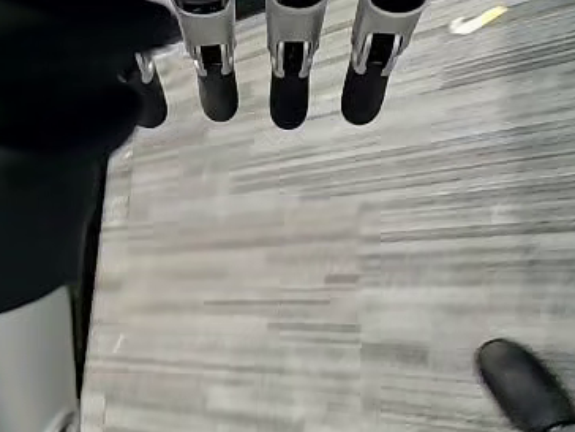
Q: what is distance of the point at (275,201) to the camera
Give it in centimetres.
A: 79.2 cm
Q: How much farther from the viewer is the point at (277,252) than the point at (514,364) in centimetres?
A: 20.5 cm
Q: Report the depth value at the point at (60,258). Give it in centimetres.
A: 6.6 cm
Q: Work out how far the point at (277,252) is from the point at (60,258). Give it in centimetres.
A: 70.3 cm
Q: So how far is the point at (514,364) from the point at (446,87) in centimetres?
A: 37.2 cm
